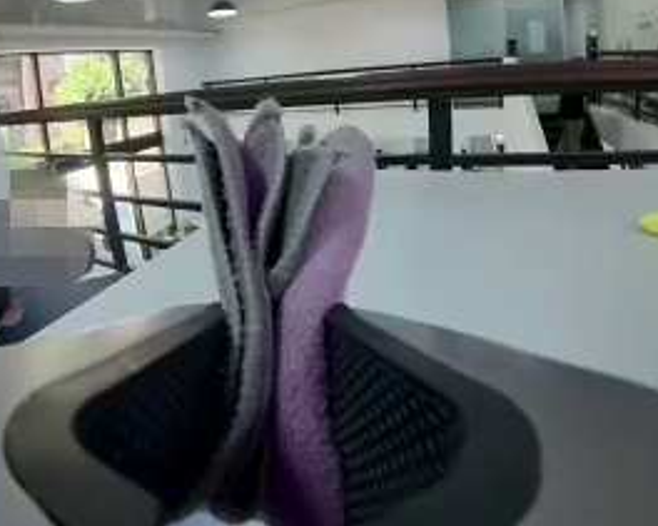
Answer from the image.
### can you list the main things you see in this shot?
gripper, folded cloth, white table, railing, windows, ceiling lamp

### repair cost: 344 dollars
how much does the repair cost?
the repair costs 344 dollars.

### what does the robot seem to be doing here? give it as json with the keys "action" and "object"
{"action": "holding or moving", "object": "folded cloth"}

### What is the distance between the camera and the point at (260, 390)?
0.11 metres.

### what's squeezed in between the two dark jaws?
a folded purple and grey cloth is between the two jaws.

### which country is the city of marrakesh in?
marrakesh is in morocco.

